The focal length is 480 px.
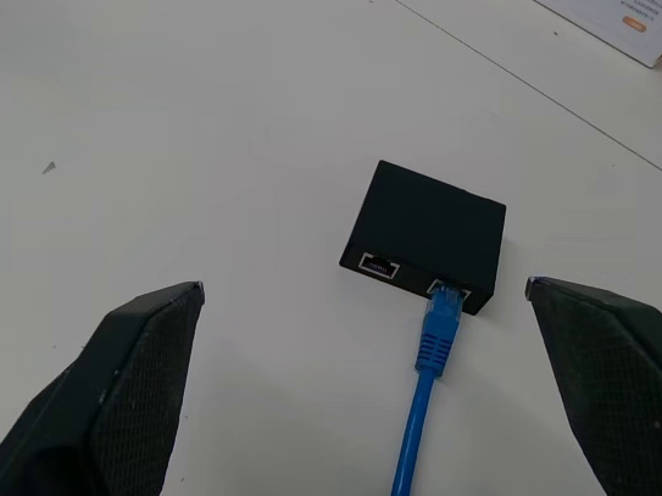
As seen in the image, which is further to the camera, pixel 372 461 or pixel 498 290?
pixel 498 290

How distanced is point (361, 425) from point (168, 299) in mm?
98

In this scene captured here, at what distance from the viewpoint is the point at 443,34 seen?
11.98 inches

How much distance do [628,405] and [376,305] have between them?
11.8 centimetres

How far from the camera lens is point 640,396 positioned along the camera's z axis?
68mm

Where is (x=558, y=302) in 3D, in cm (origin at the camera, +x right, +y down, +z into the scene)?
(4.3, 1.0, 9.2)

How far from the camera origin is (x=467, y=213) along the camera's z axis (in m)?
0.190

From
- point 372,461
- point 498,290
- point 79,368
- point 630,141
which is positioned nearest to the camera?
point 79,368

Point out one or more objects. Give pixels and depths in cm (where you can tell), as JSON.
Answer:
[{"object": "blue Ethernet cable", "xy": [419, 410]}, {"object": "small black box", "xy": [428, 240], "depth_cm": 17.9}]

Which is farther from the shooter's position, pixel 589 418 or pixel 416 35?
pixel 416 35

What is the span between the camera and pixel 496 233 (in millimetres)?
187

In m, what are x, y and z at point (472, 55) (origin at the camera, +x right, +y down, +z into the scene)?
(0.087, -0.119, 0.298)

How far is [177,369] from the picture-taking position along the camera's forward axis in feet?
0.278

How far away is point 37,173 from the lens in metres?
0.191

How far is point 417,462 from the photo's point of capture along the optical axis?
0.515 ft

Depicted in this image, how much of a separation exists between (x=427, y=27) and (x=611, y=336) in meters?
0.277

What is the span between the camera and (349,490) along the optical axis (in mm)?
148

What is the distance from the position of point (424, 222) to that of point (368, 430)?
0.256 feet
